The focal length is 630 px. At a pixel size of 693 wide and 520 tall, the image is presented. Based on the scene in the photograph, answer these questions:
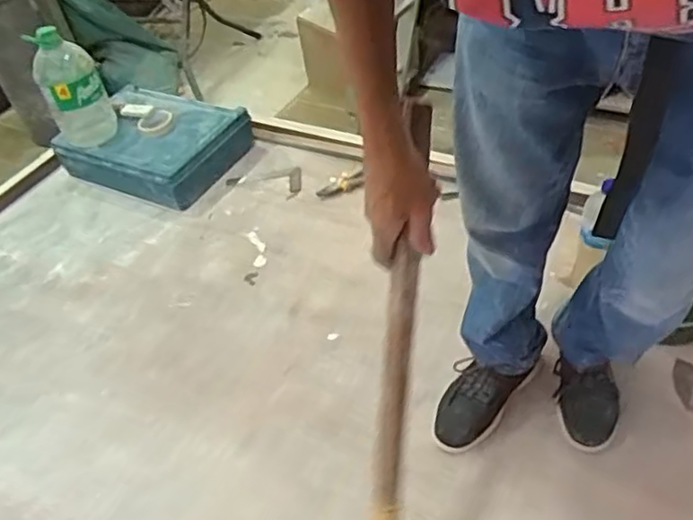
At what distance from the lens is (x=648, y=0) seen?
0.271 m

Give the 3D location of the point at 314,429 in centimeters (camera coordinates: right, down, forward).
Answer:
(-5.9, 31.3, 117.3)

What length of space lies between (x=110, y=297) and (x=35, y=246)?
12.77 inches

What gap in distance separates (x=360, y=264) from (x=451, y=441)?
1.528 feet

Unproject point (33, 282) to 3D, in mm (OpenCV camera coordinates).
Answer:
(-765, 56, 1551)

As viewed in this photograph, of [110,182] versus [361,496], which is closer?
[361,496]

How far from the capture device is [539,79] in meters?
0.565

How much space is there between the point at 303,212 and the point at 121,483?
30.32 inches

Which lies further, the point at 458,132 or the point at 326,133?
the point at 326,133

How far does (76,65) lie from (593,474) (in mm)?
1514

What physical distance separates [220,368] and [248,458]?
0.753ft

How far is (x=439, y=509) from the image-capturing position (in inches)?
41.00

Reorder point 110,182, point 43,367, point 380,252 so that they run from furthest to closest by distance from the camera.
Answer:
point 110,182 > point 43,367 > point 380,252

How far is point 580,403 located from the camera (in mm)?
1097

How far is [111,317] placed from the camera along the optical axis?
4.681 feet

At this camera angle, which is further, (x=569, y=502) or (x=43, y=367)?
(x=43, y=367)

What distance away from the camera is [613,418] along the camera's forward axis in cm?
109.1

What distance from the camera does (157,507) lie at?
110.0 cm

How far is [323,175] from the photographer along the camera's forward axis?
5.634ft

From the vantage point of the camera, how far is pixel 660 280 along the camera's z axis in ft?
2.242

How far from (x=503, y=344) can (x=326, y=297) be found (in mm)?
455

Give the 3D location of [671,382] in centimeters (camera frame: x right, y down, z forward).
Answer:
(58.8, 22.1, 114.6)

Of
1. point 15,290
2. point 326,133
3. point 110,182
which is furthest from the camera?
point 326,133
